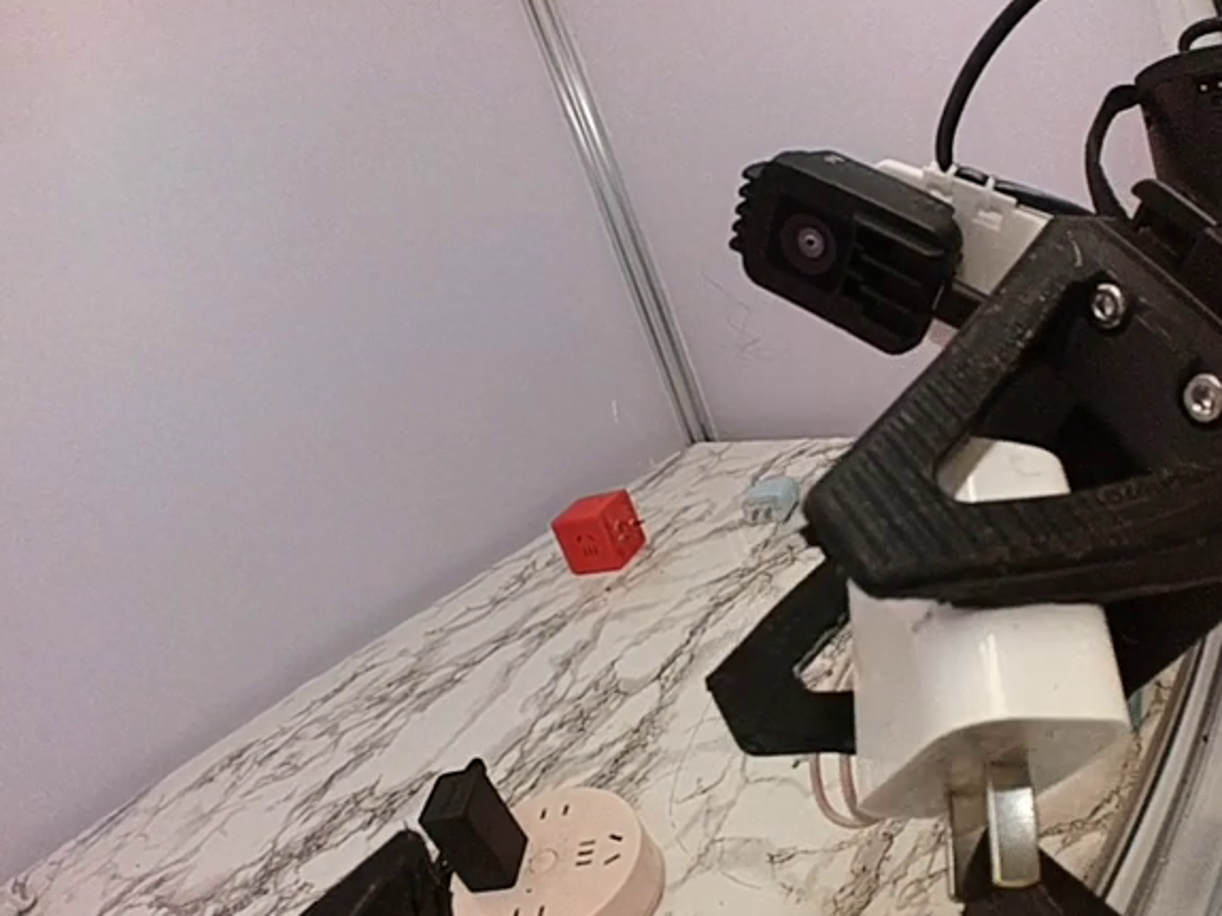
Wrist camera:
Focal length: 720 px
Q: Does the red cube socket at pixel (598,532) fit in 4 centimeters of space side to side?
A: Nope.
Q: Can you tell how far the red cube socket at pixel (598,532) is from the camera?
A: That's 66.6 centimeters.
